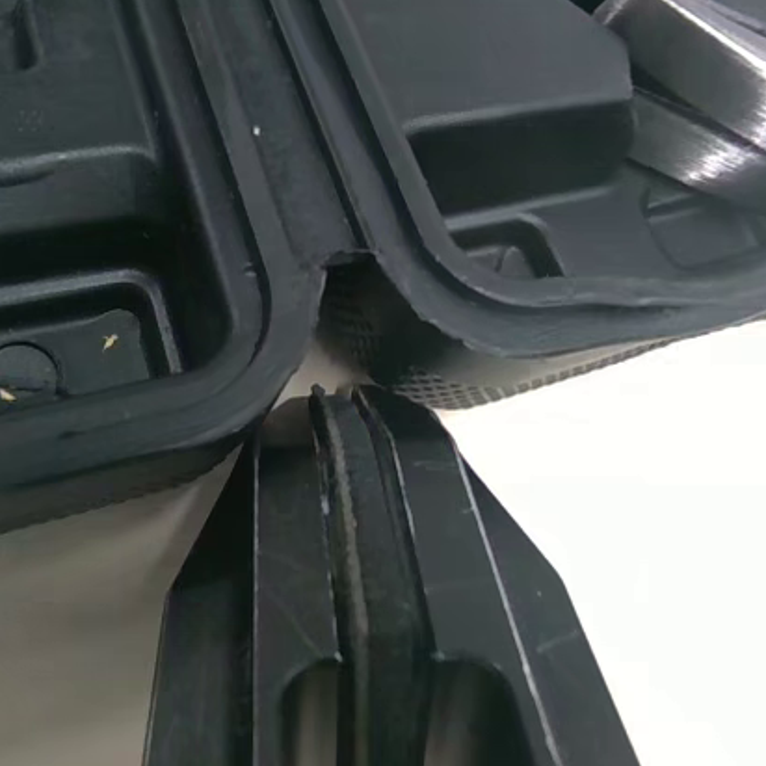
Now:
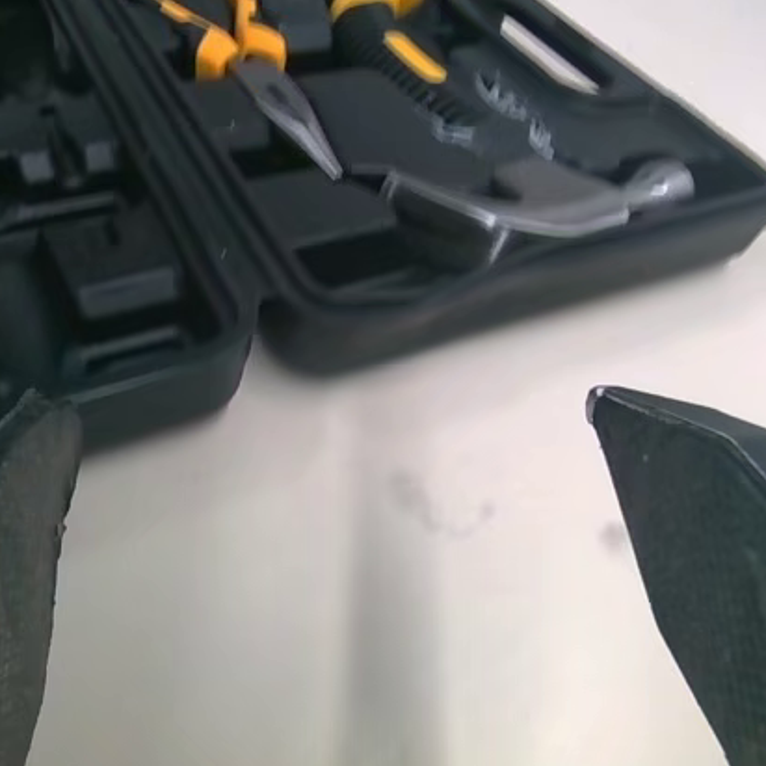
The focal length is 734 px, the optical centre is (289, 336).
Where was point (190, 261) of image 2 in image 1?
[175, 132]
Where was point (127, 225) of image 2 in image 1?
[56, 25]
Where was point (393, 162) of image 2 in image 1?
out of view
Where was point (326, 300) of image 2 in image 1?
[470, 283]
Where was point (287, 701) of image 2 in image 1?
out of view
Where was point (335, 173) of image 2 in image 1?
out of view
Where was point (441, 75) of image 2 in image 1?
out of view
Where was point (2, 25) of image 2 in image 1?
out of view
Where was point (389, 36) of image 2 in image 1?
out of view
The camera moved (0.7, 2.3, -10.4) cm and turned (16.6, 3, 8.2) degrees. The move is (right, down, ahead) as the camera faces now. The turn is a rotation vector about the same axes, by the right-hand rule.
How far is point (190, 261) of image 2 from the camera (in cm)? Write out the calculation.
Match in image 1: (175, 132)
Lens distortion: small
Corrected for the turn = (175, 132) rotated by (-16.6, -3, -8.2) degrees = (127, 369)
Shift in y = 369 − 261 = 108 px
Pixels from centre = 369 − 336 = 33 px
Depth = (focal length × move down − pixels from centre × move ahead) ÷ shift = (734 × 2.3 − 33 × (-10.4)) ÷ 108 = (1688.2 − (-343.2)) ÷ 108 = 2031.4 ÷ 108 = 18.8 cm
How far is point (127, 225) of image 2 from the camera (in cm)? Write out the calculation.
Match in image 1: (56, 25)
Lens distortion: small
Corrected for the turn = (56, 25) rotated by (-16.6, -3, -8.2) degrees = (5, 286)
Shift in x = 5 − 127 = -122 px
Pixels from centre = 5 − 289 = -284 px
Depth = (focal length × move right − pixels from centre × move ahead) ÷ shift = (734 × 0.7 − (-284) × (-10.4)) ÷ (-122) = (513.8 − 2953.6) ÷ (-122) = -2439.8 ÷ (-122) = 20.0 cm
